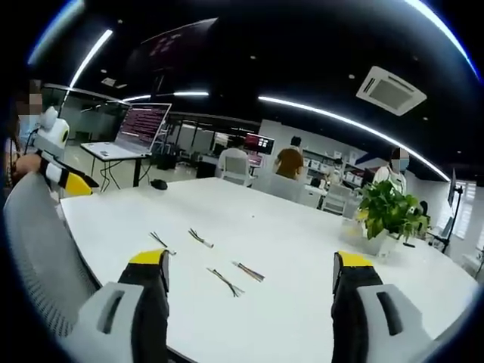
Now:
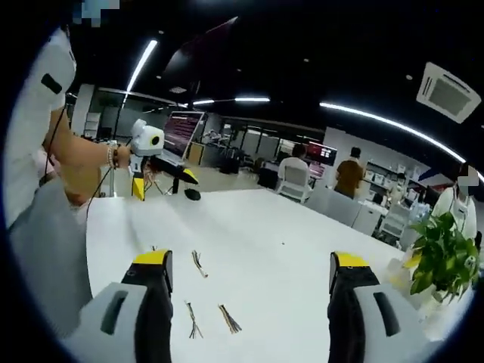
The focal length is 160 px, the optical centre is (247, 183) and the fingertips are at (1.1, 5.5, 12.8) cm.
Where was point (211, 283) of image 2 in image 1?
[220, 250]
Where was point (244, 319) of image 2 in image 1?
[261, 269]
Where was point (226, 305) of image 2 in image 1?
[242, 262]
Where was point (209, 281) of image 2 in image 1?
[218, 249]
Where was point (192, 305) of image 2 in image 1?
[218, 271]
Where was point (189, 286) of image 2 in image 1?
[203, 256]
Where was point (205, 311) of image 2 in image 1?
[229, 272]
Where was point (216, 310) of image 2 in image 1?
[237, 268]
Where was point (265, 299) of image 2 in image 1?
[266, 253]
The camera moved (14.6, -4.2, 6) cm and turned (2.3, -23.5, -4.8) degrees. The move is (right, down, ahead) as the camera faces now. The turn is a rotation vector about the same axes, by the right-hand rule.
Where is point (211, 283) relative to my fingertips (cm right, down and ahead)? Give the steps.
Same point in image 1: (220, 250)
Lens distortion: large, but it has little effect on this depth
Corrected for the turn = (220, 250) rotated by (-2.3, 23.5, 4.8) degrees = (281, 259)
Disparity in x = 281 - 211 = 70 px
Pixels from centre = 281 - 247 = 34 px
Depth = (focal length * move right - pixels from centre * move ahead) / disparity = (160 * 14.6 - 34 * 6) / 70 = (2336 - 204) / 70 = 2132 / 70 = 30.5 cm
Right of the camera ≈ -8.3 cm
Down from the camera ≈ 22.8 cm
From the fingertips = (right, down, depth) - fingertips = (-8.3, 22.8, 30.5) - (1.1, 5.5, 12.8) = (-9.4, 17.3, 17.7) cm
Between the fingers? no
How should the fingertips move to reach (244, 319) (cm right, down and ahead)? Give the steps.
Same point in image 1: (261, 269)
Lens distortion: large, but it has little effect on this depth
Corrected for the turn = (261, 269) rotated by (-2.3, 23.5, 4.8) degrees = (326, 293)
Disparity in x = 326 - 244 = 82 px
Pixels from centre = 326 - 247 = 79 px
Depth = (focal length * move right - pixels from centre * move ahead) / disparity = (160 * 14.6 - 79 * 6) / 82 = (2336 - 474) / 82 = 1862 / 82 = 22.7 cm
Right of the camera ≈ -0.6 cm
Down from the camera ≈ 26.5 cm
From the fingertips = (right, down, depth) - fingertips = (-0.6, 26.5, 22.7) - (1.1, 5.5, 12.8) = (-1.7, 21.0, 9.9) cm
Between the fingers? no
